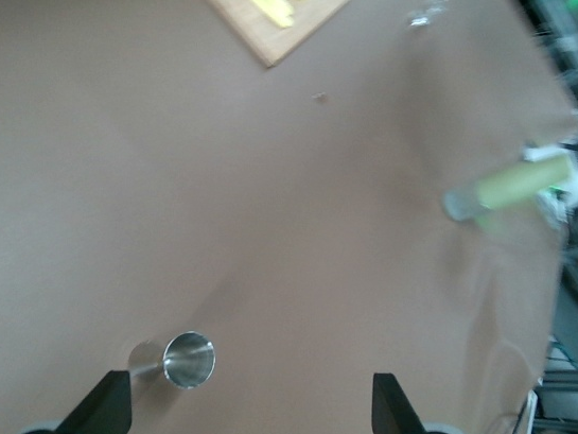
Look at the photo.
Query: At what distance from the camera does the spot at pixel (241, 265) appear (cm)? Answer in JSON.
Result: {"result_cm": 54.1}
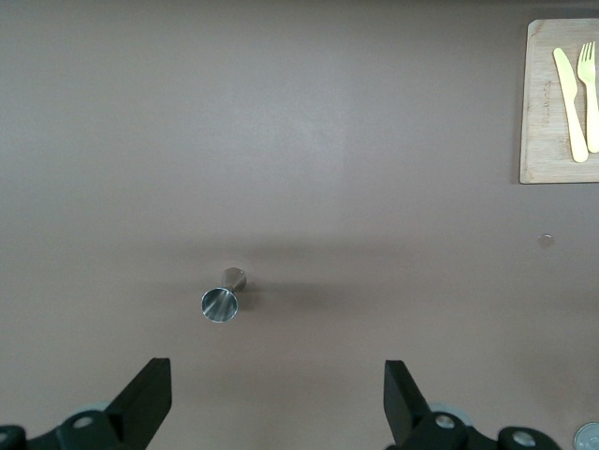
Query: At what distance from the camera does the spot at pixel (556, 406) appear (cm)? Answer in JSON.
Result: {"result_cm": 63.7}
